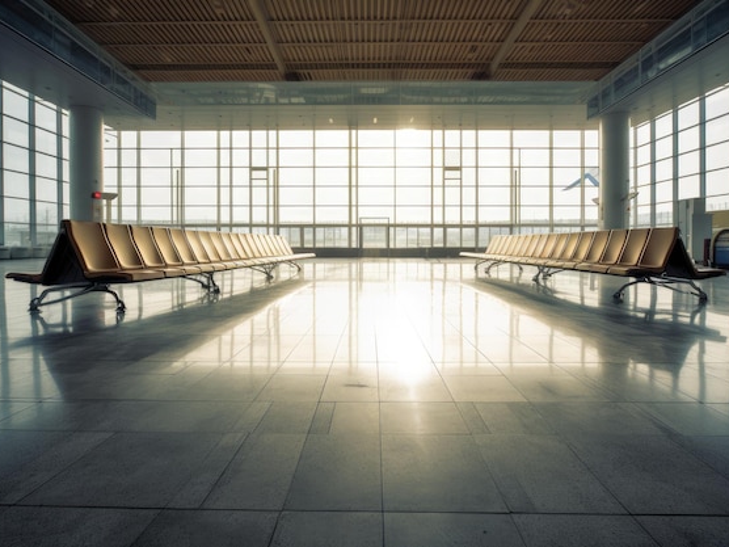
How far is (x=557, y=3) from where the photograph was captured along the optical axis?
406 inches

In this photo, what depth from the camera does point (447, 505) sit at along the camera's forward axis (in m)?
1.27

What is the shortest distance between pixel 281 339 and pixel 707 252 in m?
15.2

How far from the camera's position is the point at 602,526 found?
46.4 inches

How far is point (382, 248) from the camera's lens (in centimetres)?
2379

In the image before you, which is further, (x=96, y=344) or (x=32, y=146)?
(x=32, y=146)

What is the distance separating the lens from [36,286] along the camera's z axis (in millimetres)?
7672

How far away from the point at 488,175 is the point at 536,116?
4364mm

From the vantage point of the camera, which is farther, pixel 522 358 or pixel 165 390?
pixel 522 358

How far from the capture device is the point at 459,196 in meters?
22.4

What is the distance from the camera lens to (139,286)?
827 centimetres

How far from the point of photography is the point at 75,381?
2.47m

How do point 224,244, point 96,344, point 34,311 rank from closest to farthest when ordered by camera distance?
1. point 96,344
2. point 34,311
3. point 224,244

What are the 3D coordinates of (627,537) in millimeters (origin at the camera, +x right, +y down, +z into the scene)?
(703, 704, 1138)

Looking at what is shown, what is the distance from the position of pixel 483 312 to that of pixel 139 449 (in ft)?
13.0

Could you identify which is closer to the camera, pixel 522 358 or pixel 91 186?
pixel 522 358

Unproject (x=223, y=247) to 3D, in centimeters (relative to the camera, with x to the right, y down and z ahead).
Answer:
(-289, -54, 885)

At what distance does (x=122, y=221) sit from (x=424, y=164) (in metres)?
15.9

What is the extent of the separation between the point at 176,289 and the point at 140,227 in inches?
76.9

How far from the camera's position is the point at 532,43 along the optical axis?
1242 cm

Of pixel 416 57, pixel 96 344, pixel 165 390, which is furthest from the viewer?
pixel 416 57

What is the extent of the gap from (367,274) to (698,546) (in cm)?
1034

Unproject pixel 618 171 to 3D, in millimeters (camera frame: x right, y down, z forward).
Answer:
(8713, -3507, 14618)
